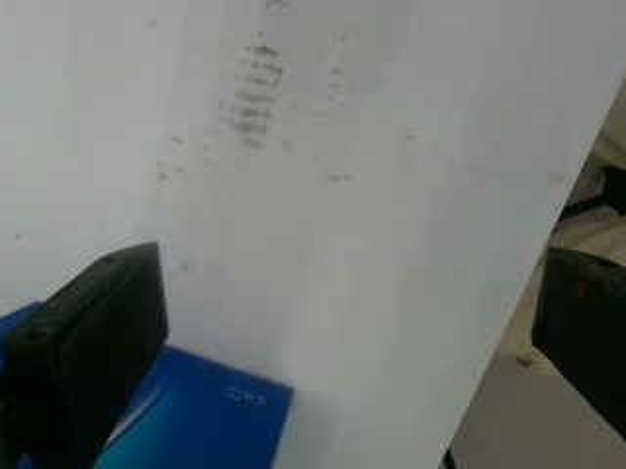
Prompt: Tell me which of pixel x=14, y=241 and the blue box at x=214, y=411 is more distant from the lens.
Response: Pixel x=14, y=241.

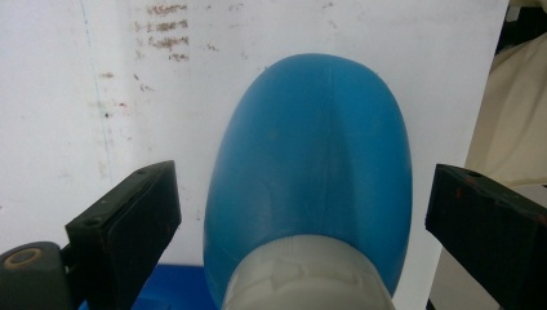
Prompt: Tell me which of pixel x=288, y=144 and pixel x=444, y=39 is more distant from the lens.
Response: Pixel x=444, y=39.

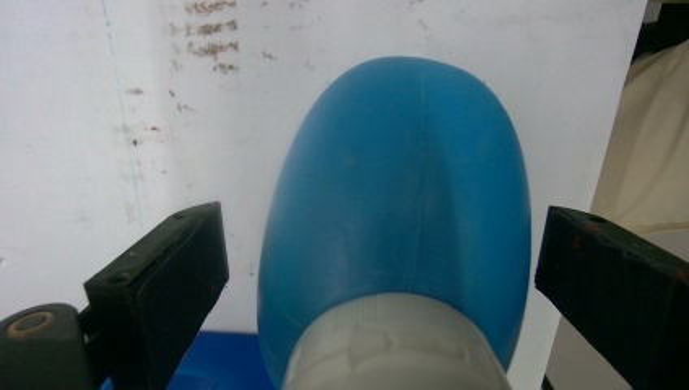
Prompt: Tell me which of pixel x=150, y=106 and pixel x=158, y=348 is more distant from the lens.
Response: Pixel x=150, y=106.

